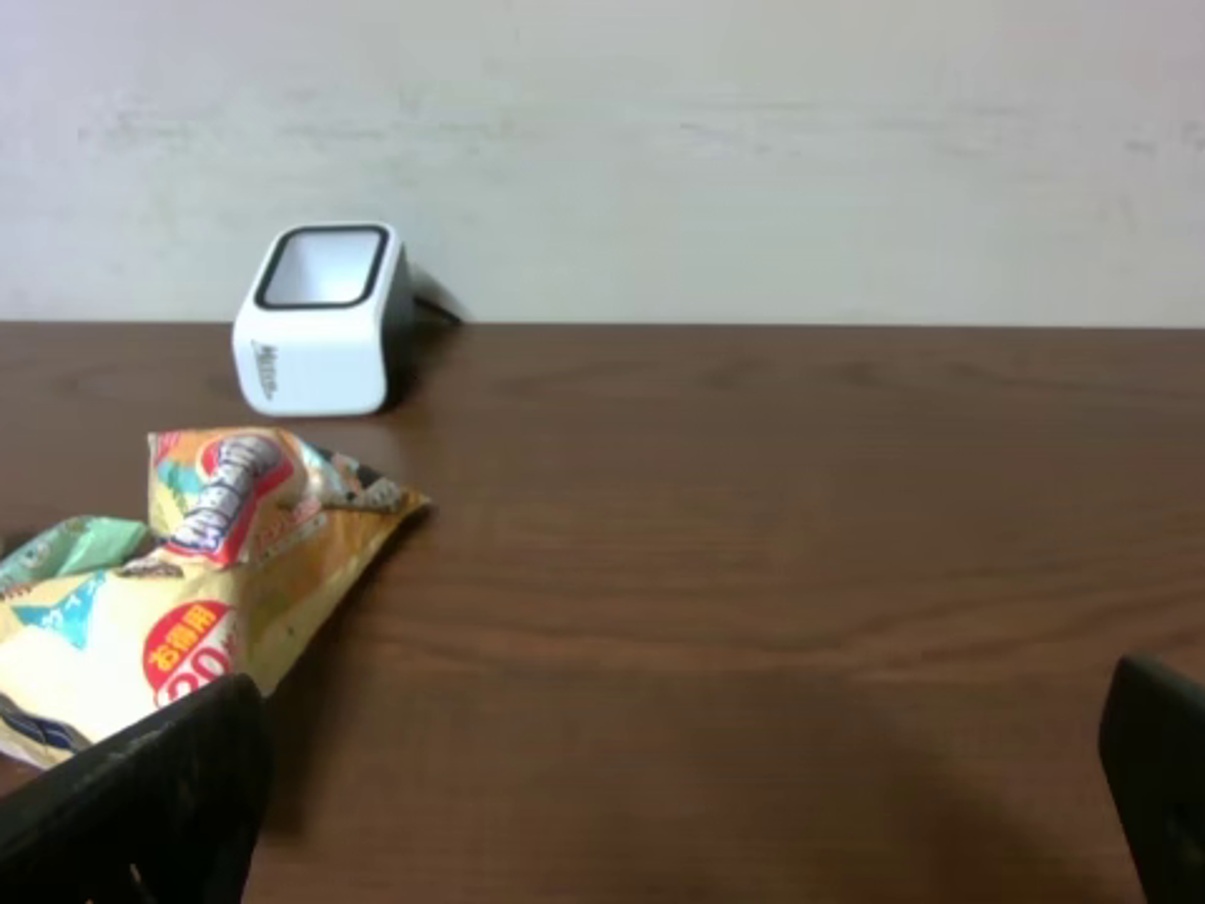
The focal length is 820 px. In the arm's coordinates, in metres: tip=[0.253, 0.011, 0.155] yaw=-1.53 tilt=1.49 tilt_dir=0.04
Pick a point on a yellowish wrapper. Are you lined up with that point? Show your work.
Yellowish wrapper: pixel (58, 656)
Spot straight below the gripper: below the image
Offset right in the image: about -0.175 m
Offset up in the image: about 0.101 m
Image right, in the arm's axes = (cos(yaw), sin(yaw)) = (cos(-1.53), sin(-1.53)) = (0.041, -0.999)
Image up, in the arm's axes = (-sin(yaw), cos(yaw)) = (0.999, 0.041)
Move = offset right * image right + offset up * image up = -0.175 * (0.041, -0.999) + 0.101 * (0.999, 0.041) = (0.094, 0.179) m
New position = tip + move = (0.253, 0.011) + (0.094, 0.179) = (0.347, 0.190) m
Distance to move = sqrt(0.094^2 + 0.179^2) = 0.202 m
Lined up (within 0.02 m)? 0.202 >= 0.02, so no
